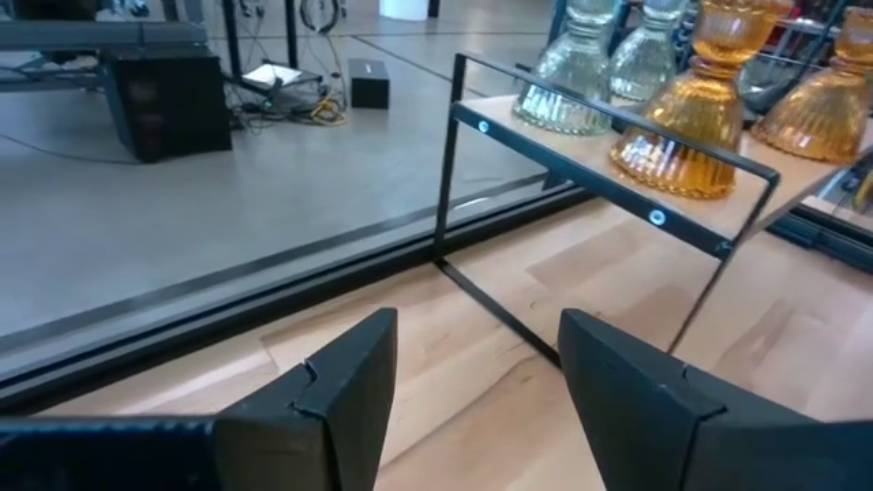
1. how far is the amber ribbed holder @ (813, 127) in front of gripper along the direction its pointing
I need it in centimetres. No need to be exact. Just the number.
23
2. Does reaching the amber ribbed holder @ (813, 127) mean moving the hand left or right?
right
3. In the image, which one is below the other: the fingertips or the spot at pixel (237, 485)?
the spot at pixel (237, 485)
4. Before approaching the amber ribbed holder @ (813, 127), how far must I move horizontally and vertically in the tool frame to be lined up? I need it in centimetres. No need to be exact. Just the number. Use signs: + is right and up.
(25, 3)
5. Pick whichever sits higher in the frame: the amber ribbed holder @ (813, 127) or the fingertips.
the amber ribbed holder @ (813, 127)
